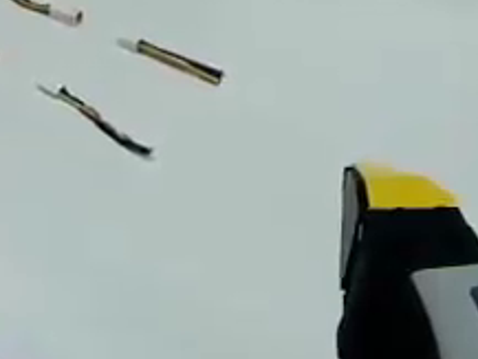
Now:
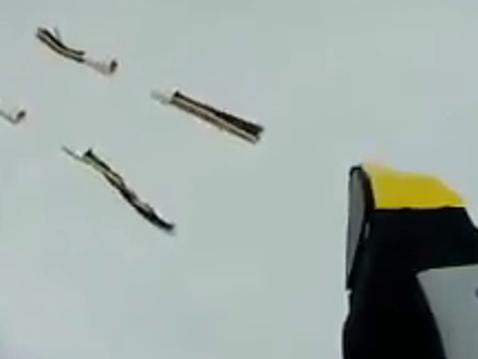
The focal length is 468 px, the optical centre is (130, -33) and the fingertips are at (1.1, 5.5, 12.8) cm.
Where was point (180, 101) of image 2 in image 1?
[145, 48]
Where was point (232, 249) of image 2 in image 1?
[207, 174]
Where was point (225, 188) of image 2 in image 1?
[196, 123]
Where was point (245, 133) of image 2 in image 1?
[209, 76]
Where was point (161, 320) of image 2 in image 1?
[148, 237]
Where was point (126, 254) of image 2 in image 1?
[104, 177]
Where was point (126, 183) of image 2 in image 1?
[102, 117]
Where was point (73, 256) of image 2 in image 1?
[55, 181]
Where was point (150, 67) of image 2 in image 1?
[117, 20]
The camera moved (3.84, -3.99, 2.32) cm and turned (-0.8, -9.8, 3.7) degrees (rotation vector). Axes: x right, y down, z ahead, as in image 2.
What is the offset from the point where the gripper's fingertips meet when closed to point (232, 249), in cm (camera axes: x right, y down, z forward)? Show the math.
In image 1: (207, 174)
Lens distortion: too large to triangulate
Estimated depth ≈ 20.7 cm
Right of the camera ≈ 5.3 cm
Down from the camera ≈ 14.7 cm
From the fingertips = (right, down, depth) - fingertips = (5.3, 14.7, 20.7) - (1.1, 5.5, 12.8) = (4.2, 9.2, 7.9) cm
Would the fingertips close on that exact spot? no
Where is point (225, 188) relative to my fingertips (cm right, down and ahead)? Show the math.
In image 1: (196, 123)
Lens distortion: too large to triangulate
Estimated depth ≈ 24.4 cm
Right of the camera ≈ 5.5 cm
Down from the camera ≈ 12.7 cm
From the fingertips = (right, down, depth) - fingertips = (5.5, 12.7, 24.4) - (1.1, 5.5, 12.8) = (4.4, 7.2, 11.6) cm
Would the fingertips close on that exact spot? no
